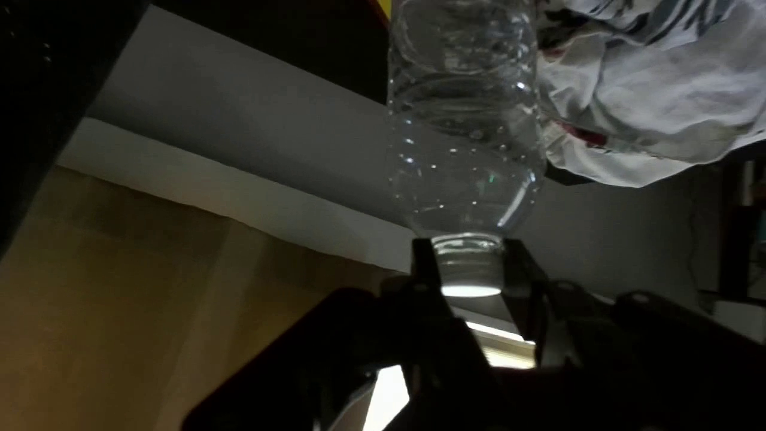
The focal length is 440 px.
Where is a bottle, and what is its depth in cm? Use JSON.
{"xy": [464, 159], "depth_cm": 15.2}
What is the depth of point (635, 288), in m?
1.226
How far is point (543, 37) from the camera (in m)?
0.388
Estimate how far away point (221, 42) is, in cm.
83.9
